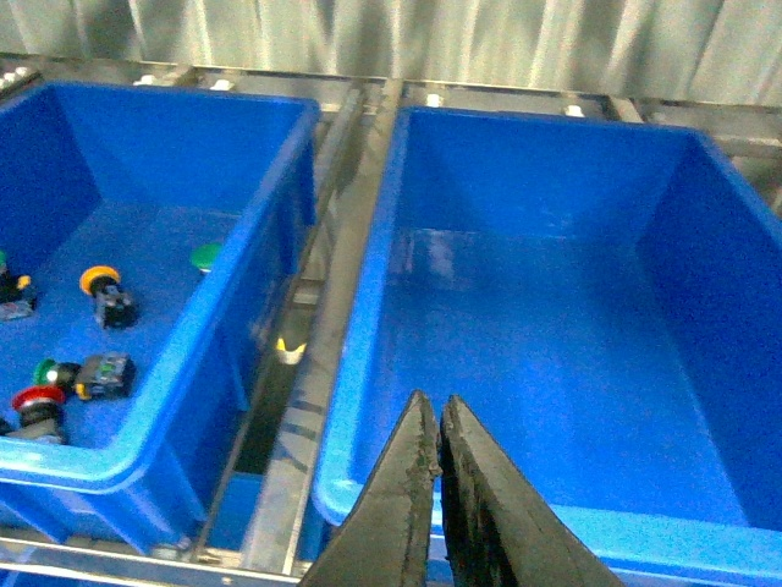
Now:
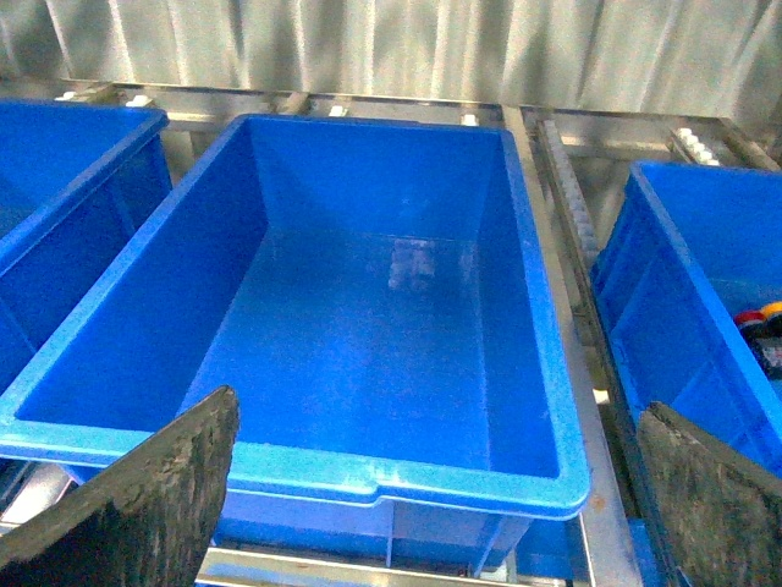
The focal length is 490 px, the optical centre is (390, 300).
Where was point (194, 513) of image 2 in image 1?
on the gripper
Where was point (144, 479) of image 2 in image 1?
on the gripper
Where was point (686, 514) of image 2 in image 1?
on the gripper
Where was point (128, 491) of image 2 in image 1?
on the gripper
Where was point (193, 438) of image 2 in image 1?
on the gripper
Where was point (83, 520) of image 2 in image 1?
on the gripper
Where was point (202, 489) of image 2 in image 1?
on the gripper
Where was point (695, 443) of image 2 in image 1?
on the gripper
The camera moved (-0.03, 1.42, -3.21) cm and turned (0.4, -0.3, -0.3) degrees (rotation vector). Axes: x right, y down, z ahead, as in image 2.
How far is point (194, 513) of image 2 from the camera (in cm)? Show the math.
In image 1: it moves with the camera, so can't triangulate
Depth by eye ≈ 8.3 cm
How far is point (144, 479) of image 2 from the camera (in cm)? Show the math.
In image 1: it moves with the camera, so can't triangulate
Depth by eye ≈ 7.1 cm
